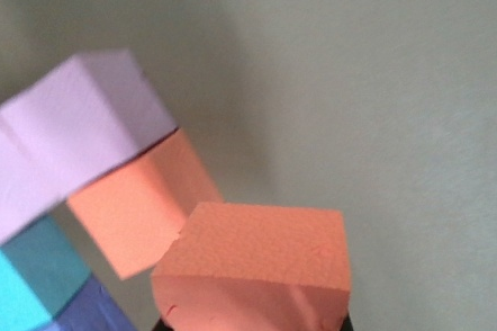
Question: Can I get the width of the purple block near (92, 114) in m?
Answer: About 0.083 m

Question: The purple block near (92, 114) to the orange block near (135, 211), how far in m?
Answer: About 0.059 m

